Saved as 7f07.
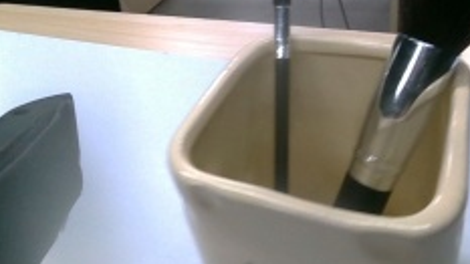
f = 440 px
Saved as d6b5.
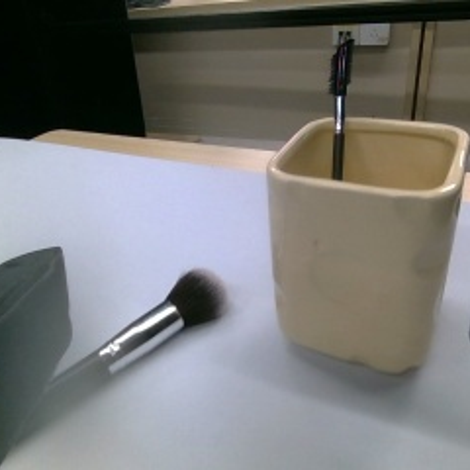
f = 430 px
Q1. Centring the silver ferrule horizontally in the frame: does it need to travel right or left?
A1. right

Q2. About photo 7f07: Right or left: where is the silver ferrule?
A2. right

